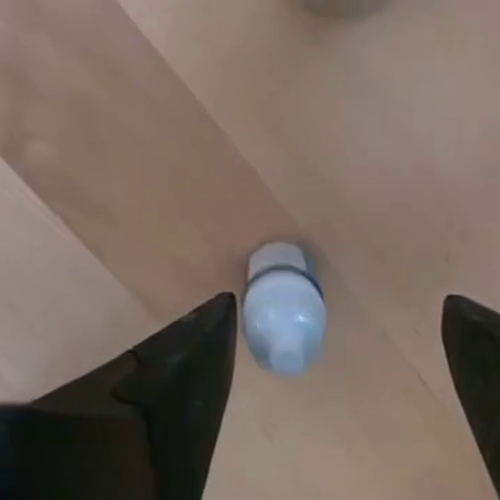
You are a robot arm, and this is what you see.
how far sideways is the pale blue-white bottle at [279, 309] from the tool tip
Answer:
Left by 1.4 cm
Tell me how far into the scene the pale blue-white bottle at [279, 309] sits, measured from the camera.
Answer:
8.8 cm
